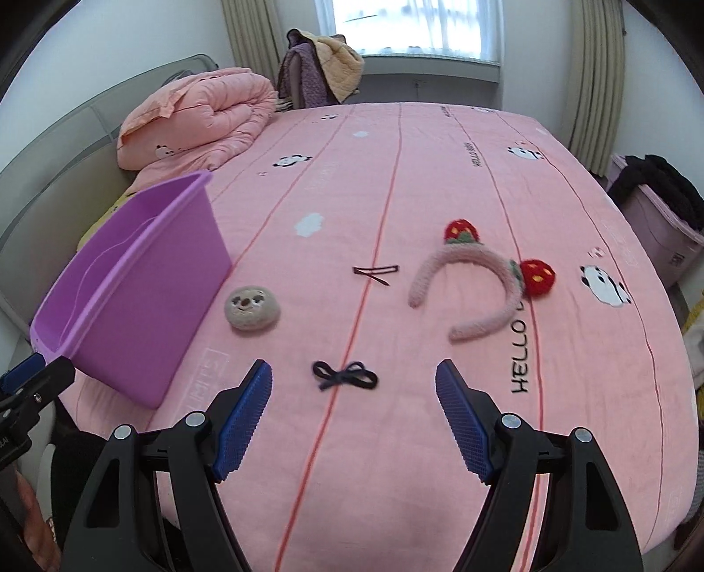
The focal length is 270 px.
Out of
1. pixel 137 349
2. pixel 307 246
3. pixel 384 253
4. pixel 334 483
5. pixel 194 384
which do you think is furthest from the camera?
pixel 307 246

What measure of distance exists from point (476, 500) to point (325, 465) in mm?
162

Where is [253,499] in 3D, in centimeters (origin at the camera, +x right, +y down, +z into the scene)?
(-10.7, 22.6, 21.0)

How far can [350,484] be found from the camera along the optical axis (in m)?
0.220

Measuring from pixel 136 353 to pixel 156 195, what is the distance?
0.317 metres

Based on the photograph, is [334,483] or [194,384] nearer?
[334,483]

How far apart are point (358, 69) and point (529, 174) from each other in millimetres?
1505

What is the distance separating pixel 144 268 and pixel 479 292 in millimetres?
444

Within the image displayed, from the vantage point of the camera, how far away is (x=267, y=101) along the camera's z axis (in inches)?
45.18

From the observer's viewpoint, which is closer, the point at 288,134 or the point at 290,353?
the point at 290,353

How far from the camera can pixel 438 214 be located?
494 mm

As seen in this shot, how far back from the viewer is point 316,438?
0.842 feet

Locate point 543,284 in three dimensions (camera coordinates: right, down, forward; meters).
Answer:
(0.271, -0.006, 0.316)

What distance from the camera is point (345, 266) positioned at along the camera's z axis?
43.0cm

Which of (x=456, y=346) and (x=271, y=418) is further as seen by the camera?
(x=456, y=346)

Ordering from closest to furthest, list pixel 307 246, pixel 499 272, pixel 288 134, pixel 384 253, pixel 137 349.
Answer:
pixel 137 349 < pixel 499 272 < pixel 384 253 < pixel 307 246 < pixel 288 134

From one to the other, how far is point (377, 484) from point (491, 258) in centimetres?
33.6

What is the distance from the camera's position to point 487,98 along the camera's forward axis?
1.978 m

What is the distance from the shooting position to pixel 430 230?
46.5 centimetres

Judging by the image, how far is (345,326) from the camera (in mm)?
350

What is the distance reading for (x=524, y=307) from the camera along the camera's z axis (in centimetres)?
32.7

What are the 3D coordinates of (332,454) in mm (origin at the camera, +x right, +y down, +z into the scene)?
(-21, 174, 244)

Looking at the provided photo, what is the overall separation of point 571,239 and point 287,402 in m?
0.569
